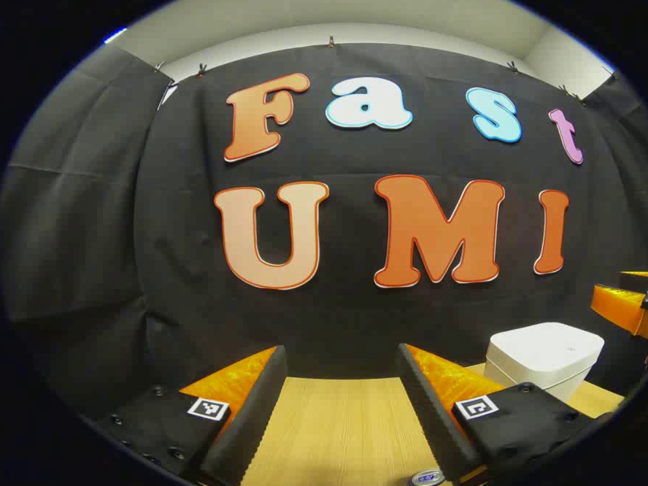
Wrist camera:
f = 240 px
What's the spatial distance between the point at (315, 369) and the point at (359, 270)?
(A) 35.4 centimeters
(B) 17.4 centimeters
A
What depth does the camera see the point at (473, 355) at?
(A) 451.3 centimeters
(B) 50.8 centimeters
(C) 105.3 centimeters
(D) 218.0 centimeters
B
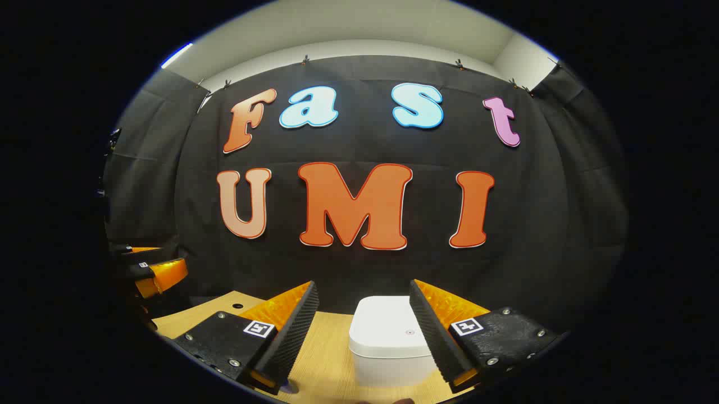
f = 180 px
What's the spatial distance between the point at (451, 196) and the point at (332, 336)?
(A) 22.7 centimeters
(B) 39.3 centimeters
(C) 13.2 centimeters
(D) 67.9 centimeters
D
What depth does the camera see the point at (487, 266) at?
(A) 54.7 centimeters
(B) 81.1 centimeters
A
